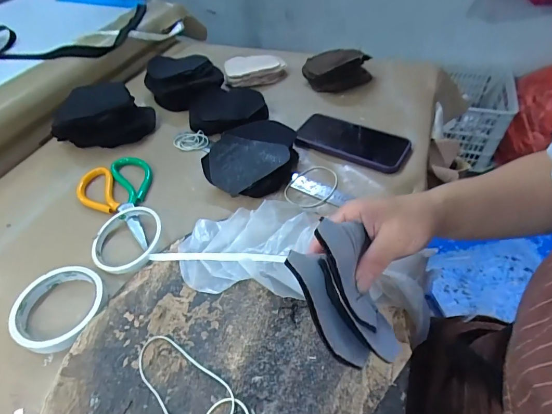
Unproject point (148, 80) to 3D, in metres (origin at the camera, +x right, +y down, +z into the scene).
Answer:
(-0.211, -0.208, 0.578)

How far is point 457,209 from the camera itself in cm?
32.3

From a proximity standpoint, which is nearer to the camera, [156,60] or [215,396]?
[215,396]

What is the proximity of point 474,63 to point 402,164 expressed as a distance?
1117mm

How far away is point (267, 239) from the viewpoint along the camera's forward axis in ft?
1.263

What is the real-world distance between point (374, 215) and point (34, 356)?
0.348 meters

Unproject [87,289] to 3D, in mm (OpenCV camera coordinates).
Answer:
(-204, 90, 380)

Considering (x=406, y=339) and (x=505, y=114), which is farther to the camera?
(x=505, y=114)

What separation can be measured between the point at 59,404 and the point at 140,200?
241 millimetres

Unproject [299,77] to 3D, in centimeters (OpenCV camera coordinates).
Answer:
(4.4, -24.4, 66.0)

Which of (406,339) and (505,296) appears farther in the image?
(505,296)

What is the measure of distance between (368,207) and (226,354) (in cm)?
18.5

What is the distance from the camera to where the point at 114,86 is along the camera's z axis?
51.4 centimetres

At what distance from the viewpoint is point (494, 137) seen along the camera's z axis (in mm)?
1264

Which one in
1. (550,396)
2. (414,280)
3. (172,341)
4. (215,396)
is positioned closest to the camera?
(550,396)

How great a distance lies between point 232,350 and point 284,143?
0.986 ft

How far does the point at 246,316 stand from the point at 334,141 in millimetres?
293

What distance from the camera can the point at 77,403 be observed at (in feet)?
0.971

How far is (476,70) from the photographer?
1346 millimetres

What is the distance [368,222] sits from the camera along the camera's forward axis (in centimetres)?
30.0

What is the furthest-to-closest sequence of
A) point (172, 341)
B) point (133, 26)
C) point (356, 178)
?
point (133, 26)
point (356, 178)
point (172, 341)

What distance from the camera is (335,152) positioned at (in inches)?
20.01

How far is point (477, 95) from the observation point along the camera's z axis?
4.625 ft
